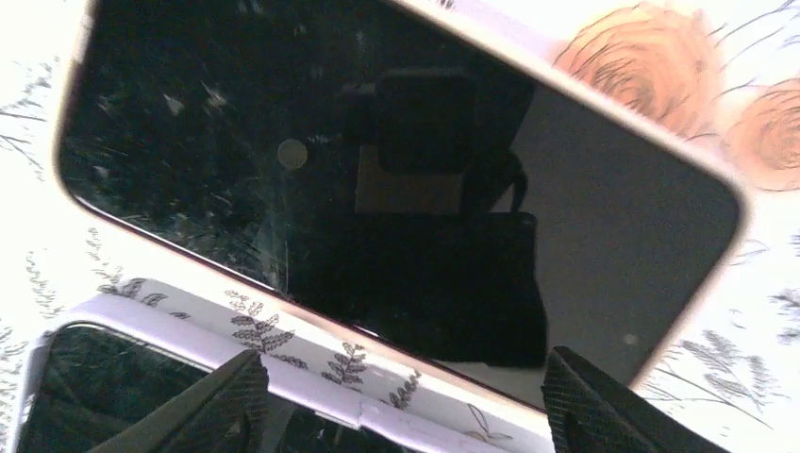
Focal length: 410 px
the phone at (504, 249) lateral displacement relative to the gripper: Right 0.024 meters.
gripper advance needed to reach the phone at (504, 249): 0.021 meters.
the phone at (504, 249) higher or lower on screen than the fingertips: Higher.
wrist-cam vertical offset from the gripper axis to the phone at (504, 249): Up 0.022 meters.
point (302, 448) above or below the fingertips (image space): Below.
